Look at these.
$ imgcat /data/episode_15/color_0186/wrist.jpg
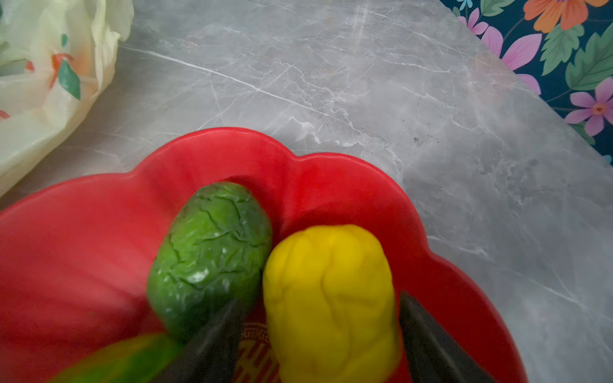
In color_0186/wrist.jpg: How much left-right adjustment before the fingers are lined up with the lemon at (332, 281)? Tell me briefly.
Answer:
Looks like 6 millimeters right.
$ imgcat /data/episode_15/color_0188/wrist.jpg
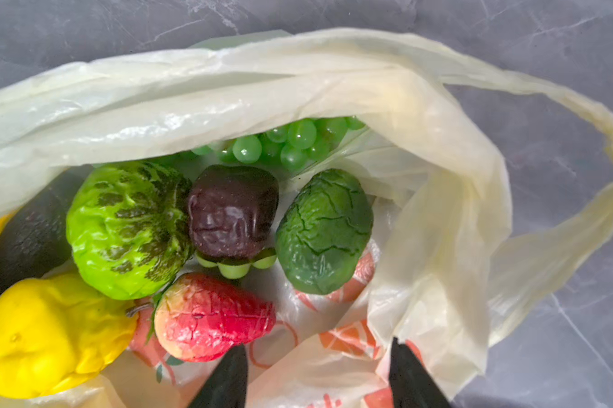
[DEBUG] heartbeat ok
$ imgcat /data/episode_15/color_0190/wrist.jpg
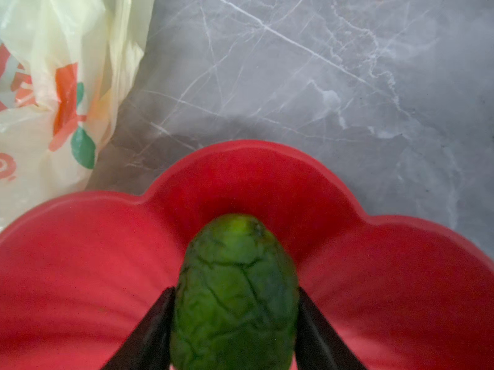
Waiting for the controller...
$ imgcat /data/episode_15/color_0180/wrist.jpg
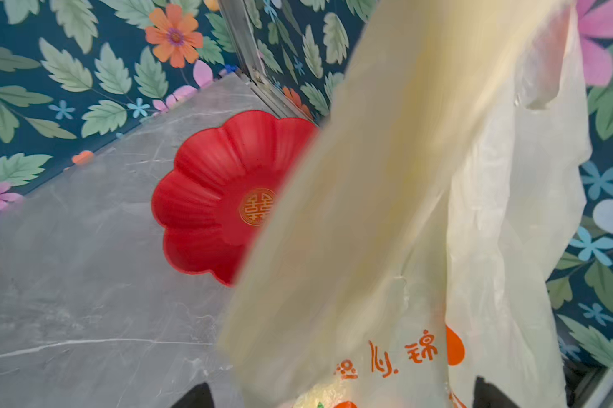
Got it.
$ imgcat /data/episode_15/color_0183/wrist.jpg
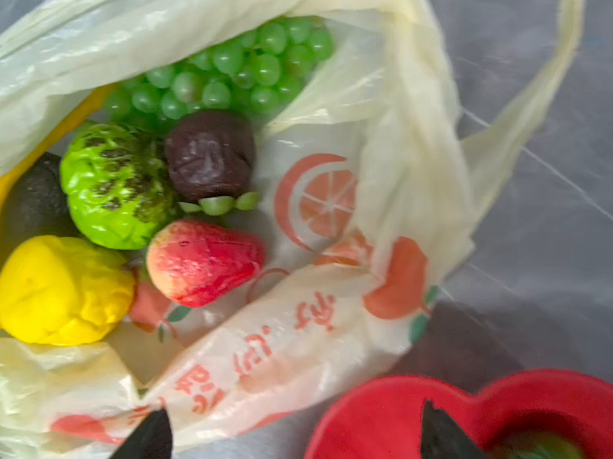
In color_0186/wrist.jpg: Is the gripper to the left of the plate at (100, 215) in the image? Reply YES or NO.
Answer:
NO
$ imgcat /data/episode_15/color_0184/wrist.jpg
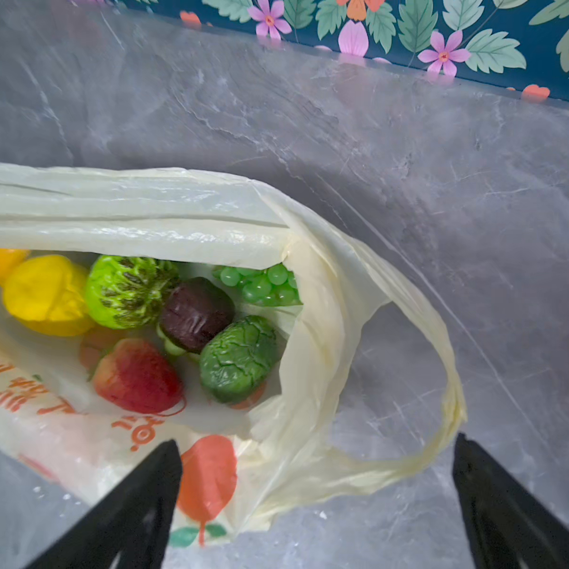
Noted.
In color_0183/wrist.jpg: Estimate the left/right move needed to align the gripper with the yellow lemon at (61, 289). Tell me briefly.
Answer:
125 millimeters left, approximately.
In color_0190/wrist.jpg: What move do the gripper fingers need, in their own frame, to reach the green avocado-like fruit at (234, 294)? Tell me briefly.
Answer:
2 millimeters right, 25 millimeters up and 17 millimeters back, gripper frame.
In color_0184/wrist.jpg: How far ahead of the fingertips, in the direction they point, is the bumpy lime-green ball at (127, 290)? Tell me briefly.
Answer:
Close to 168 millimeters.
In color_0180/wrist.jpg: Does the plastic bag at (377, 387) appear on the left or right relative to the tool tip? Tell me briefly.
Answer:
Right, judging by the image.
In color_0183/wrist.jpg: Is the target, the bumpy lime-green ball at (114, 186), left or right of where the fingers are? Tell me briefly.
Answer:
Left, as far as I can tell.
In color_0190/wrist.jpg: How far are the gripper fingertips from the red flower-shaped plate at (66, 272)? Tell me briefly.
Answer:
Something like 73 millimeters.
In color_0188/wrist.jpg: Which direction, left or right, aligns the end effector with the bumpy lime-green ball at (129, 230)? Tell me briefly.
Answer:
Confirmed: left.
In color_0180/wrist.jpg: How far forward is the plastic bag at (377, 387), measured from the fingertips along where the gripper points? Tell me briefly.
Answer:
About 99 millimeters, forward only.
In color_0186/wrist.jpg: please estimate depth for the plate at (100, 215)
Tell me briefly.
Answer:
Around 110 millimeters.
